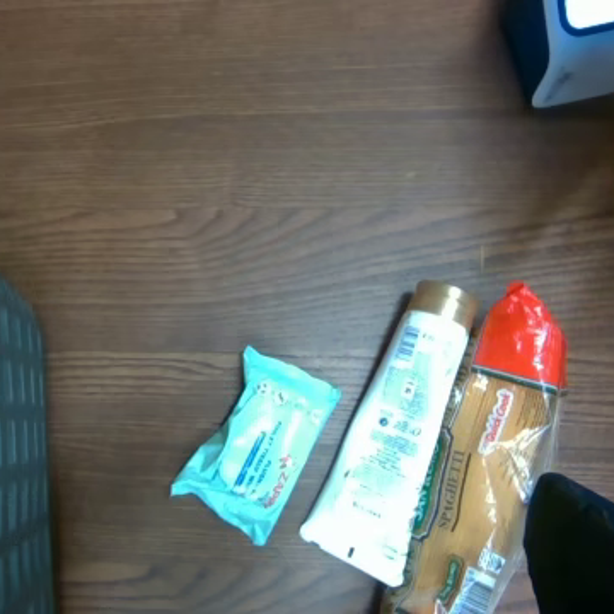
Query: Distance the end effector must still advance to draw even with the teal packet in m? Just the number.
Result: 0.236
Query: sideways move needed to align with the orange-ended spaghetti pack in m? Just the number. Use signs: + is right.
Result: 0.186
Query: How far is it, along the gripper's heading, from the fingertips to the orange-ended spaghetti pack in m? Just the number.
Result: 0.229
